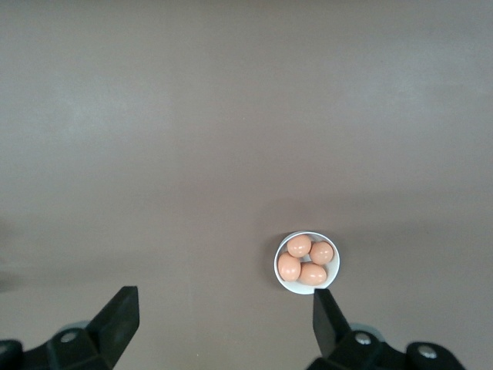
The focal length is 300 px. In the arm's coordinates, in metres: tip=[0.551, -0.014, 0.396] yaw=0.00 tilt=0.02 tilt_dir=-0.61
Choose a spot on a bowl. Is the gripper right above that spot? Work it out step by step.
Bowl: pixel (307, 264)
Going straight down, the gripper lands at: (237, 191)
Offset right in the picture ≈ 0.127 m
Offset up in the picture ≈ -0.130 m
Picture right, in the arm's axes = (cos(yaw), sin(yaw)) = (cos(0.00), sin(0.00)) = (1.000, 0.000)
Picture up, in the arm's axes = (-sin(yaw), cos(yaw)) = (0.000, 1.000)
Move = offset right × picture right + offset up × picture up = 0.127 × (1.000, 0.000) + (-0.130) × (0.000, 1.000) = (0.127, -0.130) m
Goal = tip + move = (0.551, -0.014) + (0.127, -0.130) = (0.678, -0.144) m
Length of the move = √(0.127² + (-0.130)²) = 0.182 m
Lined up (within 0.02 m)? 0.182 ≥ 0.02, so no
